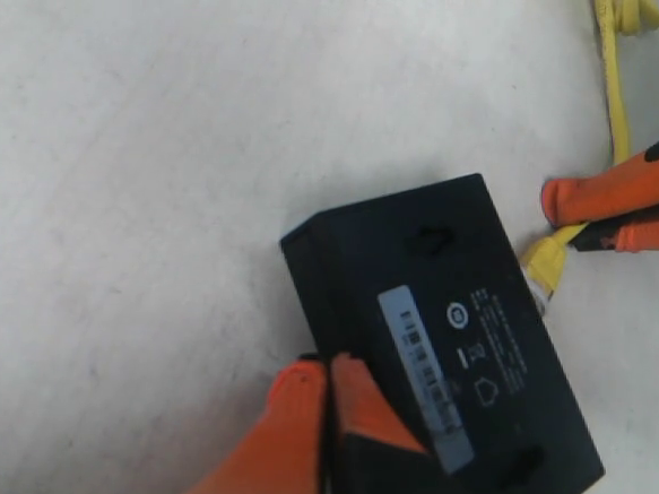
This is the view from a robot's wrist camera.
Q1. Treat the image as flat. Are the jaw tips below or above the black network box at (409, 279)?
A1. below

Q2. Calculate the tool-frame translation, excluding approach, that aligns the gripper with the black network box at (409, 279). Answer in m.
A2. right 0.017, up 0.021

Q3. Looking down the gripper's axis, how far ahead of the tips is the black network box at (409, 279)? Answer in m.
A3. 0.013

